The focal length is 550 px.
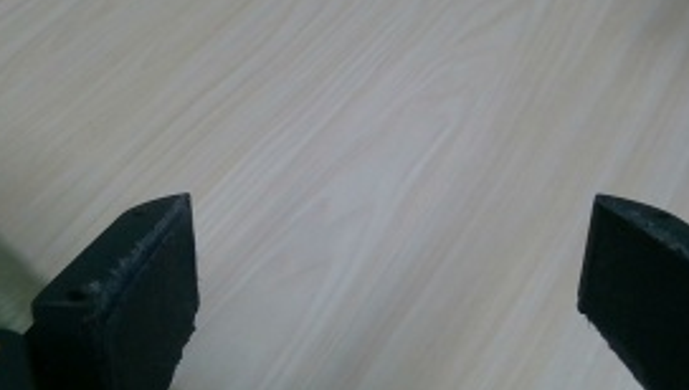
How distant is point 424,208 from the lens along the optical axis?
0.967 ft

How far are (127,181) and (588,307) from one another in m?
0.28

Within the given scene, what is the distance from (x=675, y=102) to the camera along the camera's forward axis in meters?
0.32

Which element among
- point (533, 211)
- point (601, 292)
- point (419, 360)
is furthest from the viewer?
point (533, 211)

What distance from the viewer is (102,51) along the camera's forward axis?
374mm

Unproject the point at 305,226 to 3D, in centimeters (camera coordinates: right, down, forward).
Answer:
(-2.1, 1.7, 29.4)

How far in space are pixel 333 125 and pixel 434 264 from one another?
106 millimetres

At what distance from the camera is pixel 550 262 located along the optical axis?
27.5cm

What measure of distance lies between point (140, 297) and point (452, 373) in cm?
20.3

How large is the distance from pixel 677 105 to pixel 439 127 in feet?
0.46

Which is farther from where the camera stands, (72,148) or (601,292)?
(72,148)

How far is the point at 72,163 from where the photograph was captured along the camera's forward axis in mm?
325

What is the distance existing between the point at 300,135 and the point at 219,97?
0.06m

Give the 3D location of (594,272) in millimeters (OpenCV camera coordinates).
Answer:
(43, 13, 96)

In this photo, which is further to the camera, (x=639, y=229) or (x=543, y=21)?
(x=543, y=21)

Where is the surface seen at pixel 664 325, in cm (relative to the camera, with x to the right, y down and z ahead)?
(4.6, 1.9, 7.9)

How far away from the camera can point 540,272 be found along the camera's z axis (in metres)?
0.27

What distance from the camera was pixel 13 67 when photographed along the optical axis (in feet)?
1.22

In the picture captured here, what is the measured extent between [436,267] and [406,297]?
0.89 inches

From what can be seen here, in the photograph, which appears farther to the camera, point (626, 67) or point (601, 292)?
point (626, 67)

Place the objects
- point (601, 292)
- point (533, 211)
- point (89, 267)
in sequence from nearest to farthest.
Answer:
point (89, 267), point (601, 292), point (533, 211)

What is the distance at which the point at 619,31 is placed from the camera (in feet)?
1.17

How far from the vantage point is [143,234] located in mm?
80
